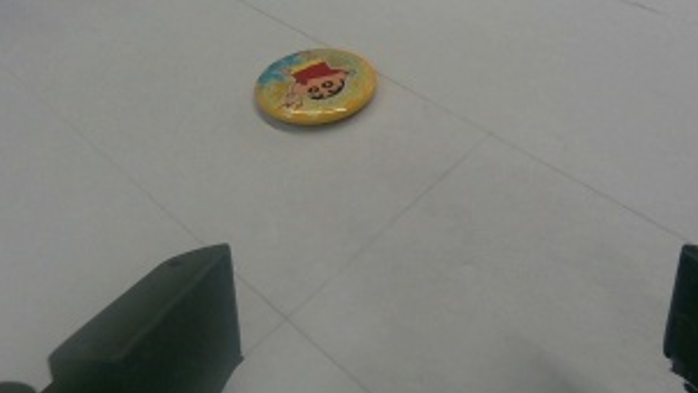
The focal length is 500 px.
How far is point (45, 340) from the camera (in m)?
0.131
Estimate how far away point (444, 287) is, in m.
0.139
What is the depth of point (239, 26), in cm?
21.4
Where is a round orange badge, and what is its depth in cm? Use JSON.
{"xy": [315, 84], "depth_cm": 17.9}
